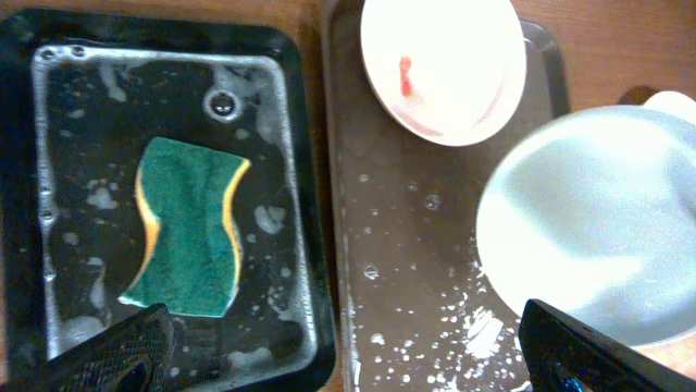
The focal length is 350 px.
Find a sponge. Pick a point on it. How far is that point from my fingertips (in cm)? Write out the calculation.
Where the fingertips would meet: at (347, 321), depth ≈ 9.5 cm
Sponge: at (186, 222), depth ≈ 26.2 cm
Ahead = object depth - fingertip depth = 26.2 - 9.5 = 16.7 cm
Right of the fingertips ≈ -12.1 cm
Down from the fingertips ≈ -1.5 cm
Total distance = √(ahead² + right² + down²) = √(16.7² + (-12.1)² + (-1.5)²) = 20.7 cm
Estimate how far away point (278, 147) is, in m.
0.29
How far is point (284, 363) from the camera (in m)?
0.27
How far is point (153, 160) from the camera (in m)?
0.26
